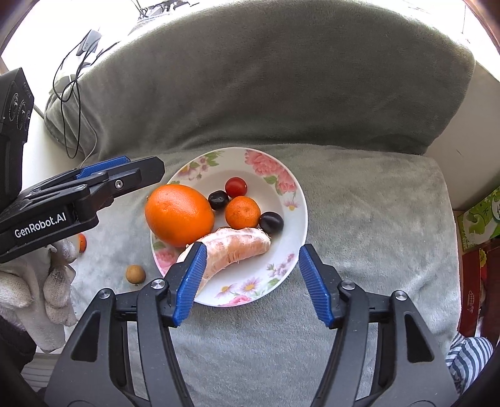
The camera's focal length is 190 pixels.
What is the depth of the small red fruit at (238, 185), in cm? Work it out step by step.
Physical size ≈ 2.5 cm
Edge pixels: (225, 189), (246, 184)
Size in the image = √((246 - 225)² + (189 - 184)²) = 22 px
Depth = focal length · physical size / size in the image = 190 · 2.5 / 22 = 21.6 cm
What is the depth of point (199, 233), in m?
0.180
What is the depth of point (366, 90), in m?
0.163
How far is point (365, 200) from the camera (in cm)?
19.7
